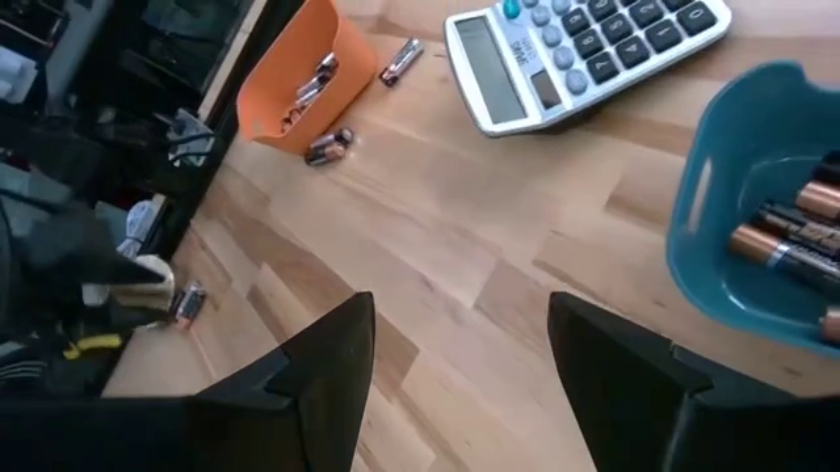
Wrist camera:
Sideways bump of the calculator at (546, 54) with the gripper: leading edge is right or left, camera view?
right
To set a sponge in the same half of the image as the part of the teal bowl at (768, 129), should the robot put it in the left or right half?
right
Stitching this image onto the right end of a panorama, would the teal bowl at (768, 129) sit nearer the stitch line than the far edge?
no
